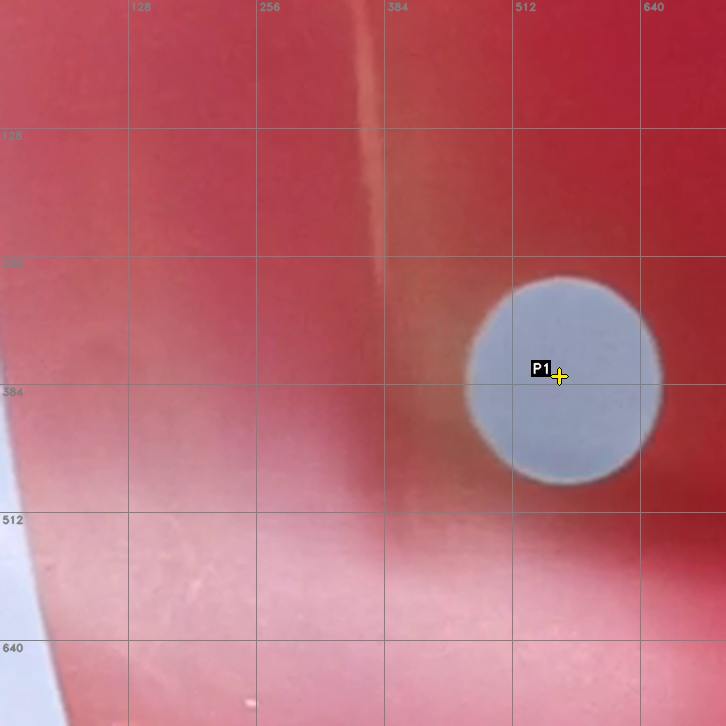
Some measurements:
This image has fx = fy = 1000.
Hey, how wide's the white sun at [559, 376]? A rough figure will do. 24 millimeters
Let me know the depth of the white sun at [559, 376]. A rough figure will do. 122 millimeters
